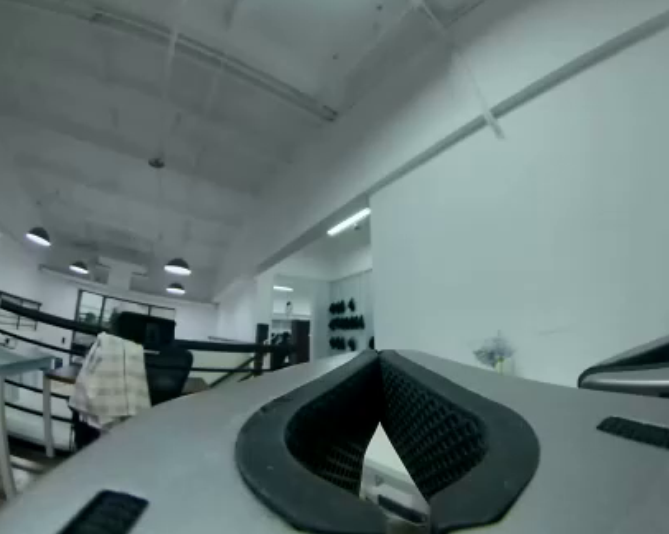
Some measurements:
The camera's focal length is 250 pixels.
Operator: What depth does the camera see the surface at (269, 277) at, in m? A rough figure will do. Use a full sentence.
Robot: The surface at (269, 277) sits 4.9 meters from the camera.
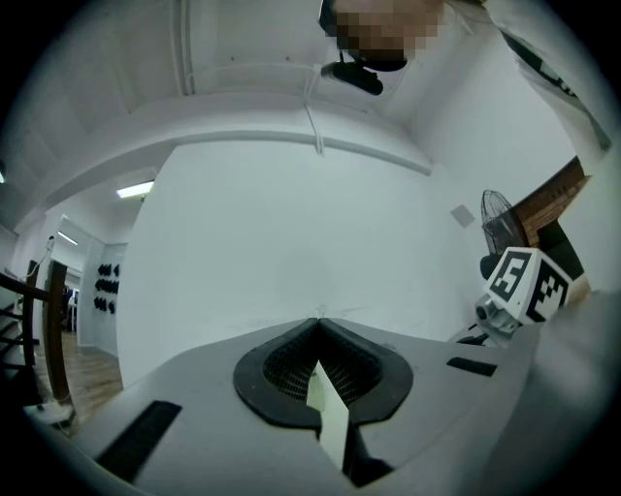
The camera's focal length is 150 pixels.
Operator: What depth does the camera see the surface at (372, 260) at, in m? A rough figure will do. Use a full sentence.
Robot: The surface at (372, 260) sits 0.7 meters from the camera.
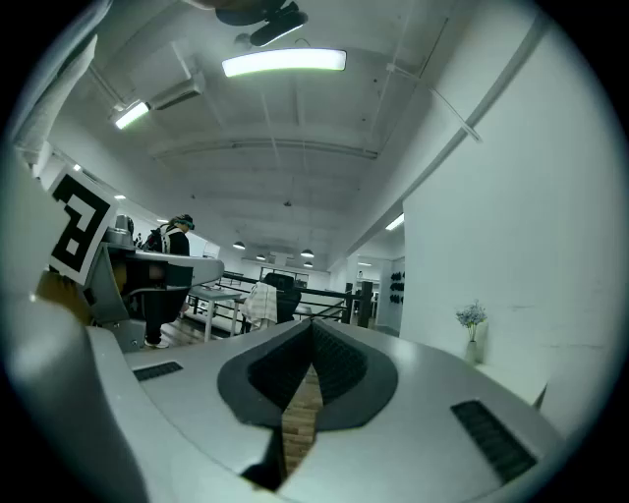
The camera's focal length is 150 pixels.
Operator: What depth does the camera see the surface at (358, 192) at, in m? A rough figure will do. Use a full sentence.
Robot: The surface at (358, 192) sits 3.5 meters from the camera.
